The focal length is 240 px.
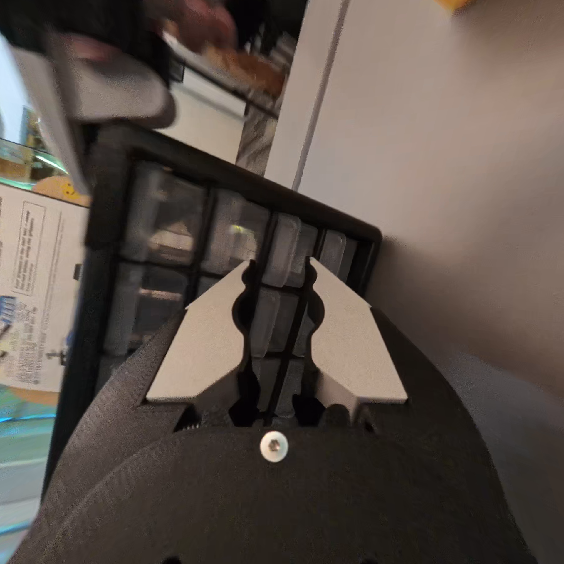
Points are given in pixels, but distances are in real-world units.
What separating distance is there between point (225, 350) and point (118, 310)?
0.09 meters

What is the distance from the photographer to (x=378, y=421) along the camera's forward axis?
0.191ft

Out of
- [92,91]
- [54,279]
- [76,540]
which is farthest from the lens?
[54,279]

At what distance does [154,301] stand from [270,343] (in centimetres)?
9.7

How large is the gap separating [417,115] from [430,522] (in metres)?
0.28

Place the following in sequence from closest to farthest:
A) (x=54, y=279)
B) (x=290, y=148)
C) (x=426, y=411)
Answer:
1. (x=426, y=411)
2. (x=54, y=279)
3. (x=290, y=148)

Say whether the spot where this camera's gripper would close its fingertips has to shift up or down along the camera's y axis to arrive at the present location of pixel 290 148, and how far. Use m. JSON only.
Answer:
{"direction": "up", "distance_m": 0.232}

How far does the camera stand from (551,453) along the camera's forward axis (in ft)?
0.38

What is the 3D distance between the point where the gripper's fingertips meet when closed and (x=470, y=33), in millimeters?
236

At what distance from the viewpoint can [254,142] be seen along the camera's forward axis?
3.07 metres

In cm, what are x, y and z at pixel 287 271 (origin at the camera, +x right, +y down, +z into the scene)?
(0.4, -0.8, 18.4)

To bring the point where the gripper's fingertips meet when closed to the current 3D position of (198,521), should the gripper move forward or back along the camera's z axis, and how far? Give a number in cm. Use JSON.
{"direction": "back", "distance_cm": 11.2}

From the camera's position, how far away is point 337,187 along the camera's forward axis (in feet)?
0.97

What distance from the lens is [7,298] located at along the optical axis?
0.33 meters

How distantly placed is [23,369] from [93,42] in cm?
44.7

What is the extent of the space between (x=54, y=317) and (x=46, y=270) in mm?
67

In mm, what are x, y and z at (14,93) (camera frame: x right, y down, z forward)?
(-2877, -2025, 2543)

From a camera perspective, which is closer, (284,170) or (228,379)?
(228,379)

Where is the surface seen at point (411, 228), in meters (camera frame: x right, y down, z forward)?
(0.110, -0.045, 0.201)

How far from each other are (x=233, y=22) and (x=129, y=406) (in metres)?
0.18

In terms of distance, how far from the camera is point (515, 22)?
0.16 meters

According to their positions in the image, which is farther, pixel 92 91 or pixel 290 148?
pixel 290 148

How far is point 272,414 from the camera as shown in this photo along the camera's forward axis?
0.21m

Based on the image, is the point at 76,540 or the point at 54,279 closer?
the point at 76,540

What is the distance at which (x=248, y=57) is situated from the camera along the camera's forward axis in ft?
7.51

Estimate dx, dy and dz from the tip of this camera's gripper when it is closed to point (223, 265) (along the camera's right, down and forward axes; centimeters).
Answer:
(-3.8, 0.4, 0.4)

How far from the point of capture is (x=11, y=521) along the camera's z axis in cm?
210.7
